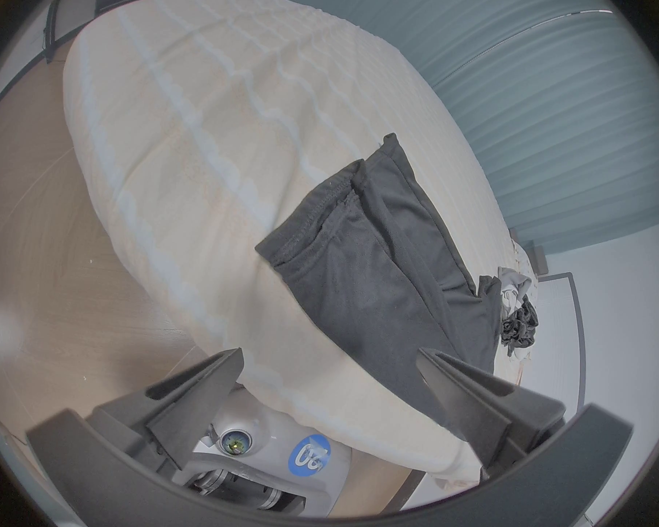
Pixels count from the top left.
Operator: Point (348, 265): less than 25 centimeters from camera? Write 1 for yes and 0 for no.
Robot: 1
